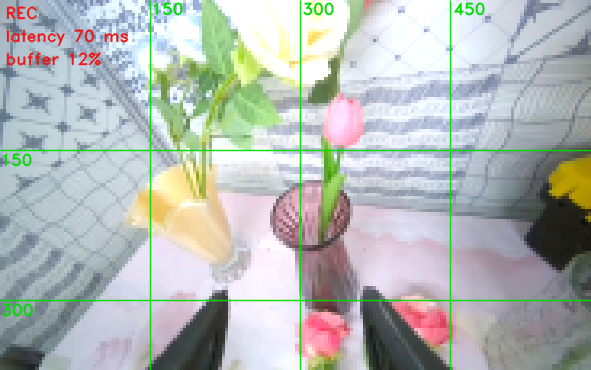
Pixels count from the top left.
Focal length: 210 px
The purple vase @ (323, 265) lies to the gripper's right.
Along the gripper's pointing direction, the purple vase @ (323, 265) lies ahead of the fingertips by 13 cm.
